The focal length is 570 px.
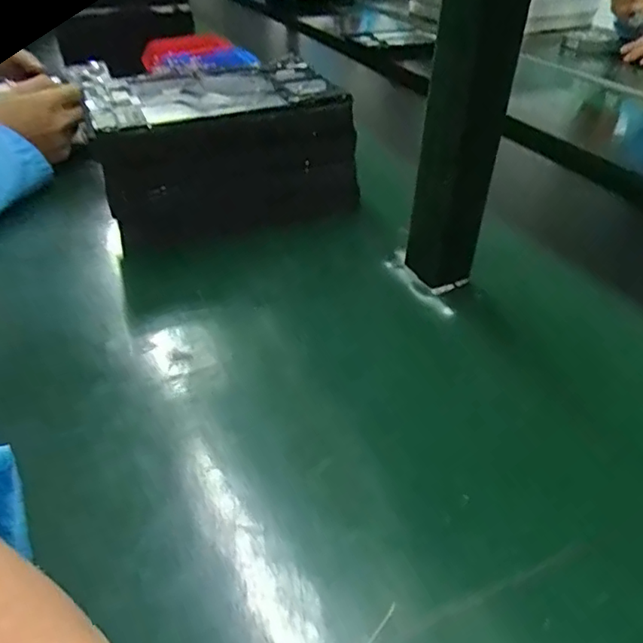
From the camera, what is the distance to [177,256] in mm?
592

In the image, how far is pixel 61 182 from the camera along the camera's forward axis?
2.004 feet

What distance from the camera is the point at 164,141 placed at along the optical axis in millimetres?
507

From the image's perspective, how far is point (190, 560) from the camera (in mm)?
292

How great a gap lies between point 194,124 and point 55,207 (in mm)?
176

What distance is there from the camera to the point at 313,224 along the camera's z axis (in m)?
0.63

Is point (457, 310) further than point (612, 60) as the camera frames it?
No

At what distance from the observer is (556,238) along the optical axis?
1.13 m

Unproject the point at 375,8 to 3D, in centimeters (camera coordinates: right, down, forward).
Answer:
(20.3, -117.7, 213.4)

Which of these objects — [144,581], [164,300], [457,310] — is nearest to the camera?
[144,581]

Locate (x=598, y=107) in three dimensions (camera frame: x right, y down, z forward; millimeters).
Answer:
(657, -508, 1346)

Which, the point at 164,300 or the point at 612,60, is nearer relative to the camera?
the point at 164,300

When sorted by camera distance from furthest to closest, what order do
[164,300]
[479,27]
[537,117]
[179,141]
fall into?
[537,117], [164,300], [179,141], [479,27]

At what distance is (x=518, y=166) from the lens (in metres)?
1.04

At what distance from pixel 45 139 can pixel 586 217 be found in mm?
969

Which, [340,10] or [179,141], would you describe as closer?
[179,141]

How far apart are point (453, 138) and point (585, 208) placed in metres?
0.84

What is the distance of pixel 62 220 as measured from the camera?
0.57 m

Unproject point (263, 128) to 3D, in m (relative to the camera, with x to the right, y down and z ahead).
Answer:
(-0.057, -0.188, 0.552)

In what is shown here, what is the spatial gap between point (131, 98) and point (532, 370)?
45.2 centimetres

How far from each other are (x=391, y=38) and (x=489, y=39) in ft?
3.76

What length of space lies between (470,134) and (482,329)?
156 millimetres

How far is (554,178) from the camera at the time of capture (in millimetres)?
1093
